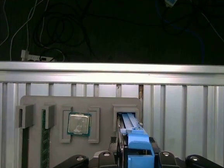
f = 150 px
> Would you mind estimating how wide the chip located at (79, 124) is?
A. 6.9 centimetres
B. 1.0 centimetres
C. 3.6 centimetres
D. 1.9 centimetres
C
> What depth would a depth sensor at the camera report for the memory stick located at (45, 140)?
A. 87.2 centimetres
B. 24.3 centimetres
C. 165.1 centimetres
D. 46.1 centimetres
B
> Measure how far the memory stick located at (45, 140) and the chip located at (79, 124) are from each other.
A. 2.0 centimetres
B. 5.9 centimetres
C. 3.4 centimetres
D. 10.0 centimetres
B
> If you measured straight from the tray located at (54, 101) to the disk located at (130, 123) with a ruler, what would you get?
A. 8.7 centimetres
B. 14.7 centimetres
B
